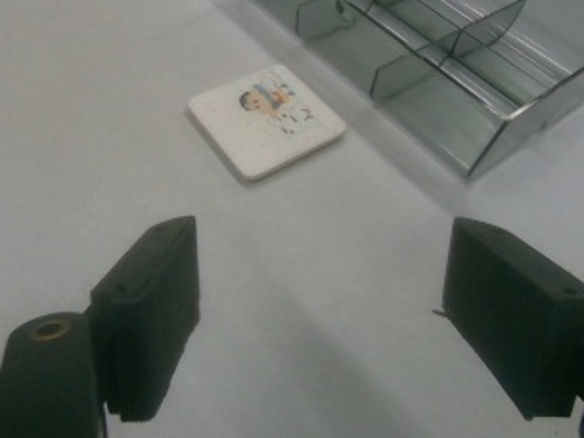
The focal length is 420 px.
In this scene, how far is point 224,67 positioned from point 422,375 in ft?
0.57

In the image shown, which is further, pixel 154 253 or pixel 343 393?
pixel 343 393

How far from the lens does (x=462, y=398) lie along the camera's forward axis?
0.14 metres

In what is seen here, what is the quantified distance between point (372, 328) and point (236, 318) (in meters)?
0.05

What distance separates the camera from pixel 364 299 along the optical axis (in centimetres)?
16.0

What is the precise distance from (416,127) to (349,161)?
4.2 cm

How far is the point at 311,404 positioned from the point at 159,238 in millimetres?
86

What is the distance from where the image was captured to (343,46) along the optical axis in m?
0.24

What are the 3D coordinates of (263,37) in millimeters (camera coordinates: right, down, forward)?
(-17, -104, 237)

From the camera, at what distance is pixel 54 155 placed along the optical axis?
0.594 feet

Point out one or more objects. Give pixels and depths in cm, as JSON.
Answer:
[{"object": "small square white tile", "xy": [267, 123], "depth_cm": 19.5}]

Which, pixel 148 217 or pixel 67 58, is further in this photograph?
pixel 67 58

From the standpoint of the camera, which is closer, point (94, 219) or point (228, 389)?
point (228, 389)

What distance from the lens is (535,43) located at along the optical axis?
0.25 m

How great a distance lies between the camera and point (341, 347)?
0.492ft

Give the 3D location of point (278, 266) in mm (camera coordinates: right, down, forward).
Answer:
(-5, 19, 164)

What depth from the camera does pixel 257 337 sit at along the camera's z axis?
149mm

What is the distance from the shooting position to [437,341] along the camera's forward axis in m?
0.15
